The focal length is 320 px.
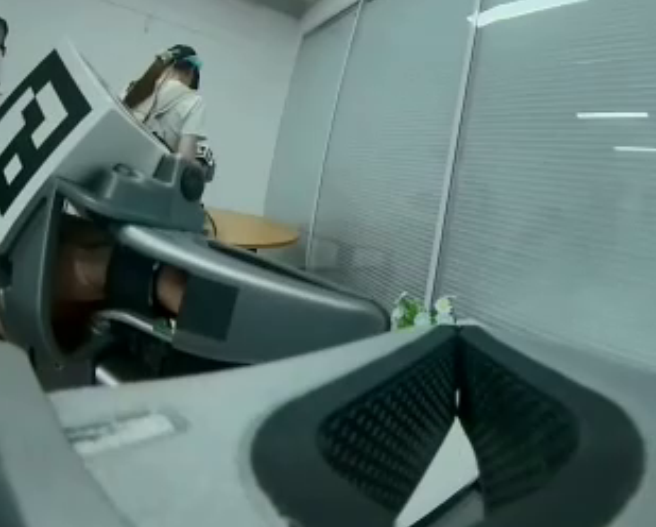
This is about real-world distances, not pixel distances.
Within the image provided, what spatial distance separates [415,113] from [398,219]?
1.650 feet

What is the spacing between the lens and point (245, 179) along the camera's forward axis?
3150 millimetres

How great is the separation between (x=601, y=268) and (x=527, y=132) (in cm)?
50.4

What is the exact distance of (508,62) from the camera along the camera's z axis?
0.87 m

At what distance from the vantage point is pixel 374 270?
1.61 meters

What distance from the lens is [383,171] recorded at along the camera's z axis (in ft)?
5.07

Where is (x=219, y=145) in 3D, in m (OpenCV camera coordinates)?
(-1.055, -1.026, 3.004)

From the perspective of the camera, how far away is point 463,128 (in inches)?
42.44

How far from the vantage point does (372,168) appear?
1.62 m

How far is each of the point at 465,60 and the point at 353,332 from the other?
131.6 cm

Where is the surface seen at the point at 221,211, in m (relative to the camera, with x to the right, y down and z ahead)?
(-0.829, -0.370, 2.614)

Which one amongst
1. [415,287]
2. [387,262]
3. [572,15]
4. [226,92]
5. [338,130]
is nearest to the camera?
[572,15]

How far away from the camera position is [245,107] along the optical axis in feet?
9.76

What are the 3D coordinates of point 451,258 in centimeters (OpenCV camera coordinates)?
(45.2, -0.6, 116.7)

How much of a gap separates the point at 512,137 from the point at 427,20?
886mm

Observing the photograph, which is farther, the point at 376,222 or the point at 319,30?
the point at 319,30

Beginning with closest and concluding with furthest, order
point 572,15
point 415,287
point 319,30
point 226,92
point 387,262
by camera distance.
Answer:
point 572,15 → point 415,287 → point 387,262 → point 319,30 → point 226,92

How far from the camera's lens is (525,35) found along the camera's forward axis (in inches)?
30.92

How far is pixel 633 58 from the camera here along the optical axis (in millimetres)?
480

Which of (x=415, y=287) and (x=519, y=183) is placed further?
(x=415, y=287)

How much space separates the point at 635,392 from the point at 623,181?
0.56 meters

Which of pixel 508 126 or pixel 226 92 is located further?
pixel 226 92

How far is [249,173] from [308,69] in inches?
44.51
